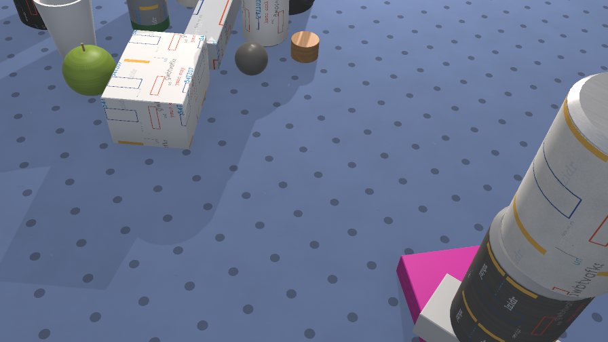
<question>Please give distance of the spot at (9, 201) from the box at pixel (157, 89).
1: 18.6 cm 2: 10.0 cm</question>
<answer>1</answer>
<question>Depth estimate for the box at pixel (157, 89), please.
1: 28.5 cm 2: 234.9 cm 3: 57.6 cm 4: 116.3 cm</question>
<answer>3</answer>
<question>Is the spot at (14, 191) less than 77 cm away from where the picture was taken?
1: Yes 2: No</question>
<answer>1</answer>
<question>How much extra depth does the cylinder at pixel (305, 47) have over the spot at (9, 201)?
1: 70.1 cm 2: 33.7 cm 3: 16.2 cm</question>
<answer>3</answer>
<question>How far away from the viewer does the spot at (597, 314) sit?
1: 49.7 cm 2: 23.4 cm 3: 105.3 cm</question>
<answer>1</answer>
